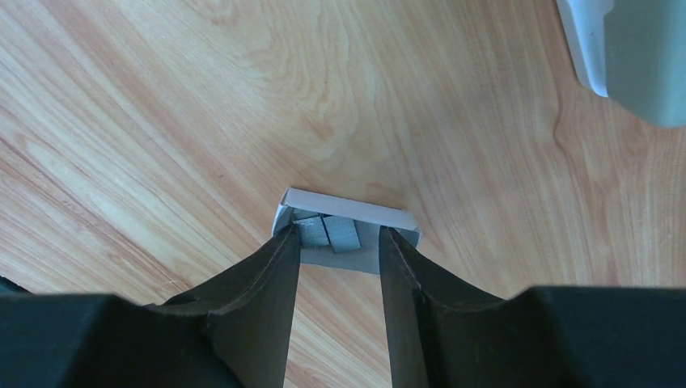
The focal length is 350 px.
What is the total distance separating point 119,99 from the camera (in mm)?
120

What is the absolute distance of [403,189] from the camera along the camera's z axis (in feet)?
0.479

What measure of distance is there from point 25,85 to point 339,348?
194mm

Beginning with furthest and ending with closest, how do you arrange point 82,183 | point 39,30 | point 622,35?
point 82,183, point 39,30, point 622,35

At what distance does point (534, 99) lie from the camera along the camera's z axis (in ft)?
0.413

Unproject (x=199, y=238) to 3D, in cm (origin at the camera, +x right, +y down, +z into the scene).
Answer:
(-6.4, 2.1, 15.7)

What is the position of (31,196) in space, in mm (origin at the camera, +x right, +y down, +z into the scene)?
(-127, 2, 141)

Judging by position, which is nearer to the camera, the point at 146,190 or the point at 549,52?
the point at 549,52

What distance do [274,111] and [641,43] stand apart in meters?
0.105

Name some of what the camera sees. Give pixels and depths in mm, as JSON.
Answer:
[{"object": "small white tray", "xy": [347, 206], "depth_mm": 145}]

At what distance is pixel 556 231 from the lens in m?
0.163

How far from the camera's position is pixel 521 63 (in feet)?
0.388

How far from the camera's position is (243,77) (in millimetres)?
118

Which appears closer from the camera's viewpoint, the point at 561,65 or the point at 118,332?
the point at 118,332

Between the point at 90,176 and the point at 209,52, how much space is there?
0.241 feet

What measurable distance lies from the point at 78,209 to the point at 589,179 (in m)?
0.218

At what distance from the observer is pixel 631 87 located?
0.094m

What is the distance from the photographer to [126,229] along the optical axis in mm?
153
